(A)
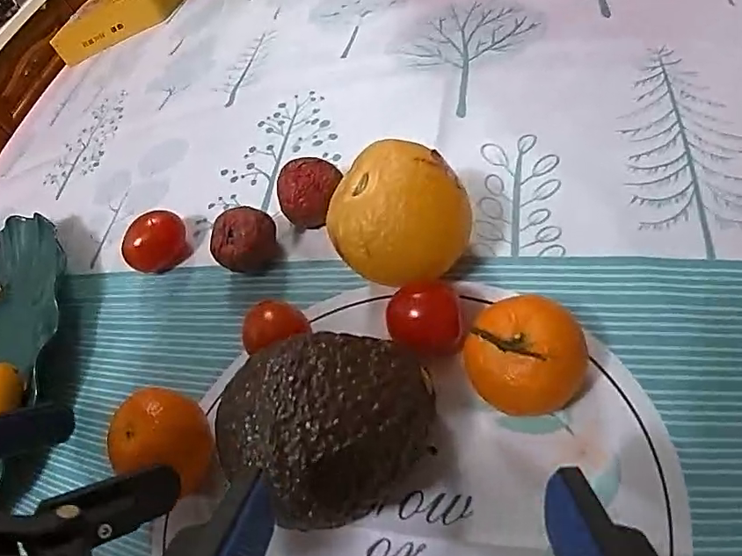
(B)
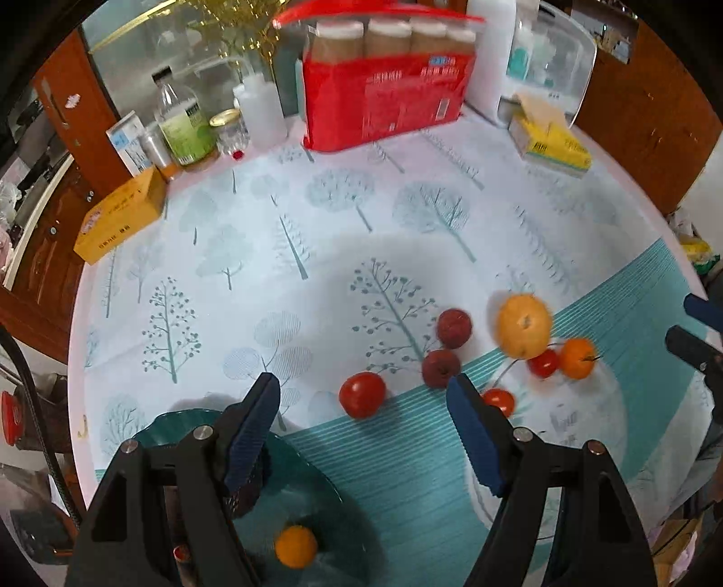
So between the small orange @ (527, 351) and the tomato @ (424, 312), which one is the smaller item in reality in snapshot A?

the tomato

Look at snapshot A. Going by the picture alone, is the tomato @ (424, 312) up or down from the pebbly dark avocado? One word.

up

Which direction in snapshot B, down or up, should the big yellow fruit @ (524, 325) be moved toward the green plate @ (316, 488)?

down

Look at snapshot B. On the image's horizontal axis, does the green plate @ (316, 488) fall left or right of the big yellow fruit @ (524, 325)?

left

